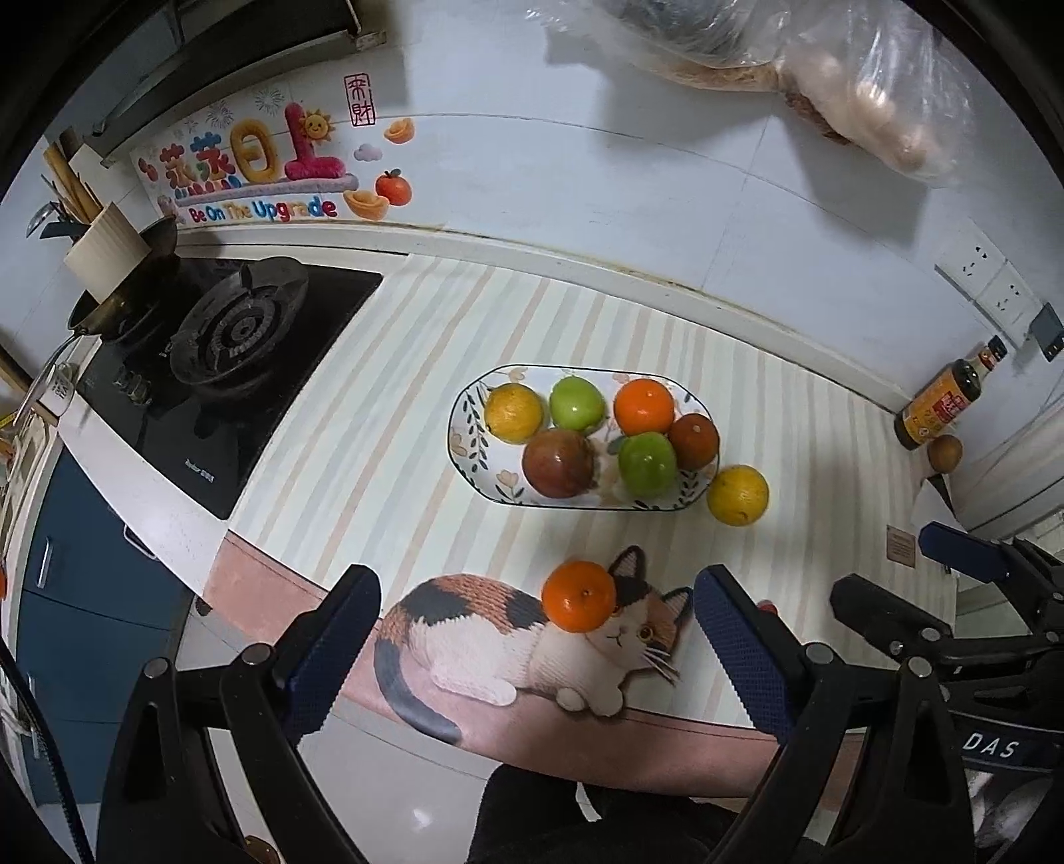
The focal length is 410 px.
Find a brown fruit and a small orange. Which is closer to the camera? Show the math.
Brown fruit: at (559, 457), depth ~ 34.6 cm
Small orange: at (578, 595), depth ~ 31.4 cm
Compare the depths: 31.4 < 34.6
Closer: small orange
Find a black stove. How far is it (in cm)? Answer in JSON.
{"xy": [197, 382], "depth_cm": 39.9}
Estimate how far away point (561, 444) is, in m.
0.349
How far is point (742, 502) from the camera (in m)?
0.349
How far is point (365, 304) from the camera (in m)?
0.513
